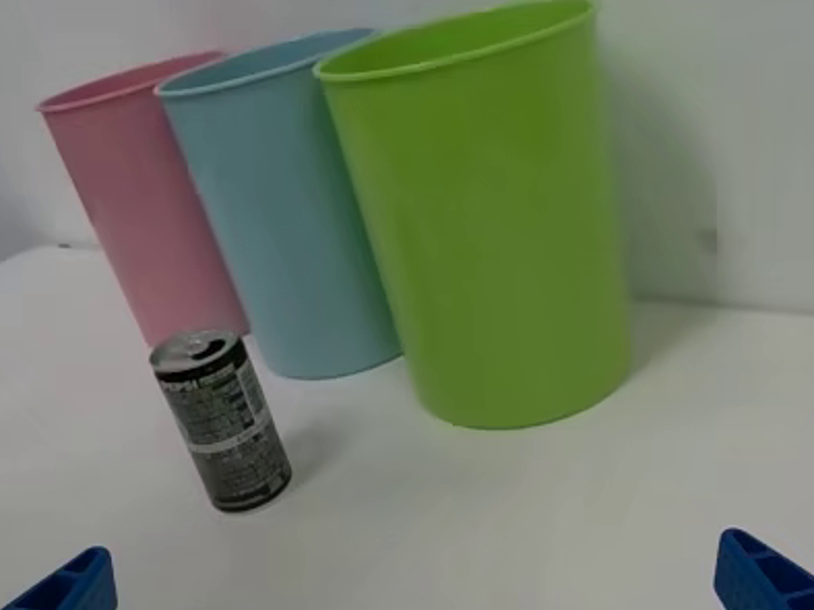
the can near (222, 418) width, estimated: 2.0 inches.
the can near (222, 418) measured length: 4.3 inches.
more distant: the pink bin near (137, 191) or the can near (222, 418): The pink bin.
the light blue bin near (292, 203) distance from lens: 21.2 inches.
